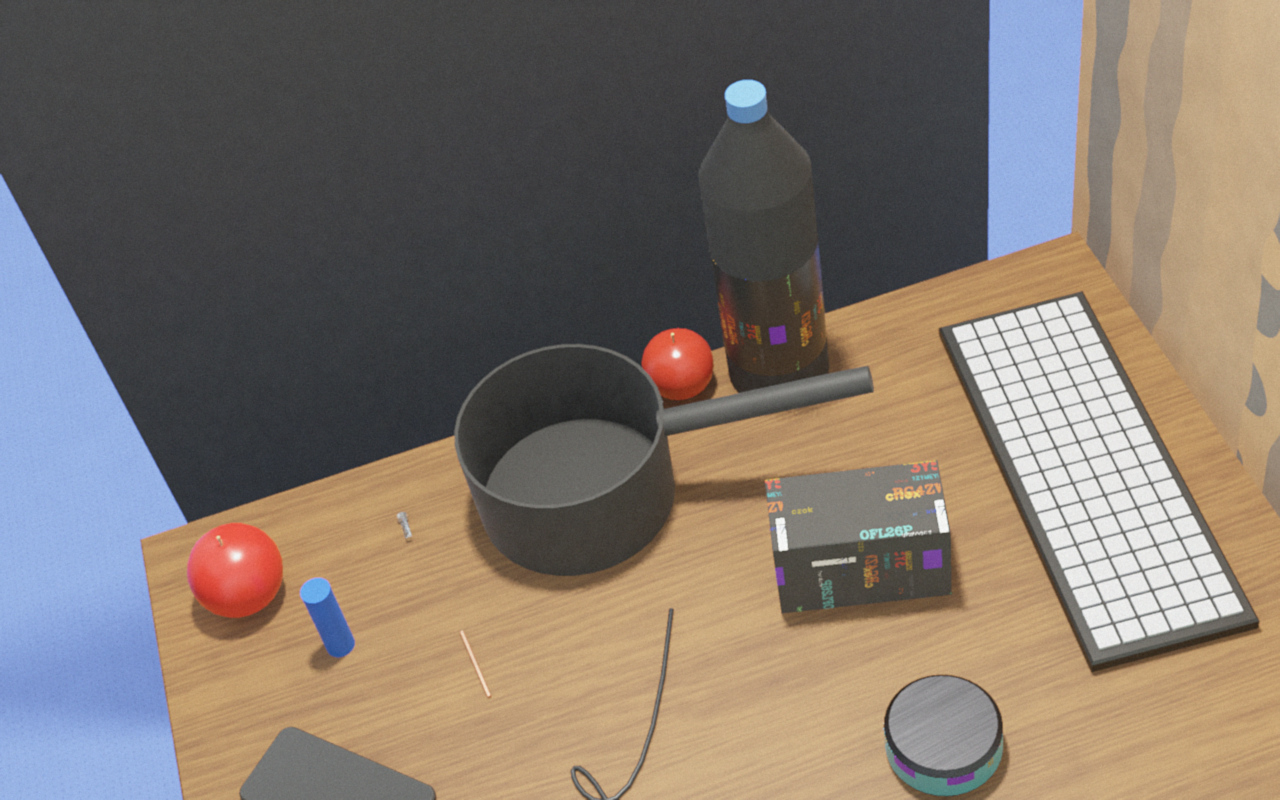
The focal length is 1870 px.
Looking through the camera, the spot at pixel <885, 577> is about 1.43 meters away.
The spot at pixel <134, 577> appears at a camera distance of 2.46 meters.
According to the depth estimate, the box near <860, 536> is 1.39 meters from the camera.
